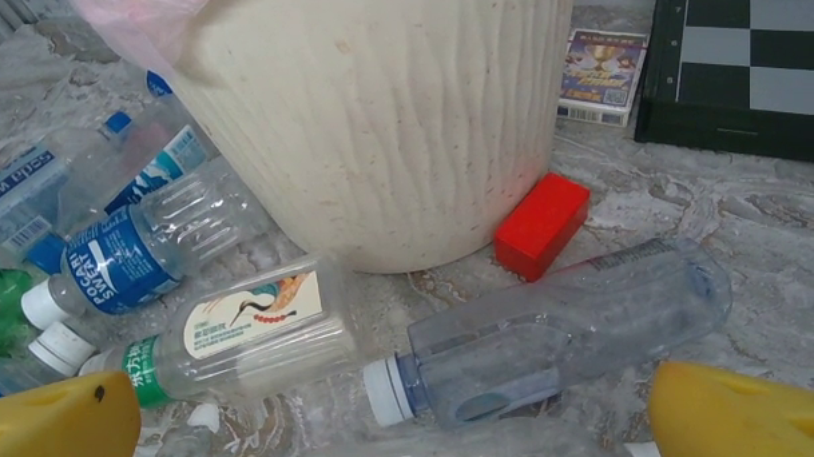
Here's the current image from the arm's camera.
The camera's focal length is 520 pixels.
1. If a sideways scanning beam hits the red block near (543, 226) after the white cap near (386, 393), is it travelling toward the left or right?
right
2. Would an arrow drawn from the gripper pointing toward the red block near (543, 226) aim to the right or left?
right
